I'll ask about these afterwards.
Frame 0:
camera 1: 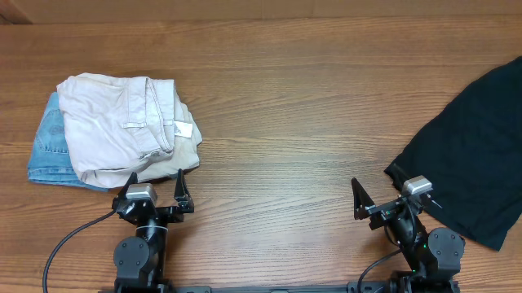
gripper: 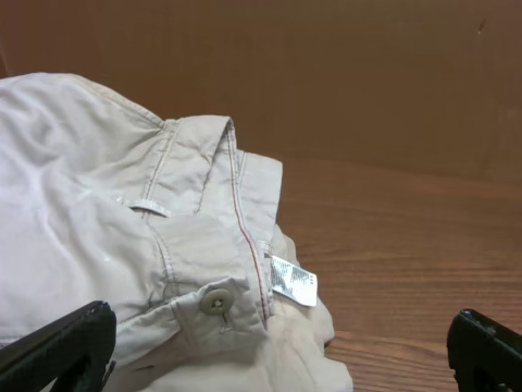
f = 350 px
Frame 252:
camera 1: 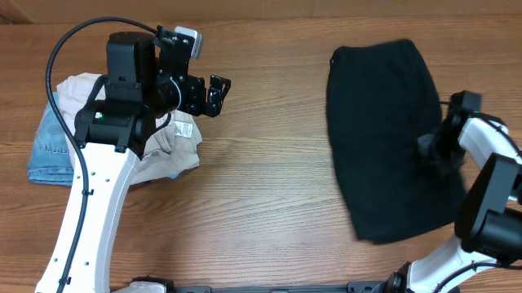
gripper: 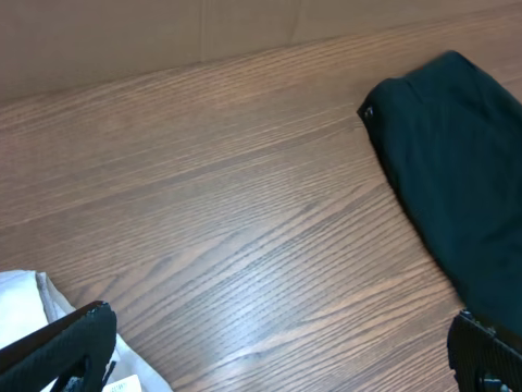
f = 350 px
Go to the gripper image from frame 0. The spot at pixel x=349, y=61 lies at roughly 53.2 cm from the camera.
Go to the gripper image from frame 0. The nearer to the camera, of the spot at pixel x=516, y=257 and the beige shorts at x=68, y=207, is the beige shorts at x=68, y=207.
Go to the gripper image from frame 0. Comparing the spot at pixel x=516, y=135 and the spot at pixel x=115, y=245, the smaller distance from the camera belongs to the spot at pixel x=115, y=245.
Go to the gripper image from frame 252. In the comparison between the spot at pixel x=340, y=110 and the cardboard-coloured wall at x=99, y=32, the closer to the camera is the cardboard-coloured wall at x=99, y=32.
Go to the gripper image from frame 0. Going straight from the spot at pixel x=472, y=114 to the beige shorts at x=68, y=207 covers 59.1 cm.
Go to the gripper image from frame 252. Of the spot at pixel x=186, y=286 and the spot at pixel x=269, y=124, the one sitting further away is the spot at pixel x=269, y=124.
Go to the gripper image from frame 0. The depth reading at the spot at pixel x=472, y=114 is 55.6 cm.
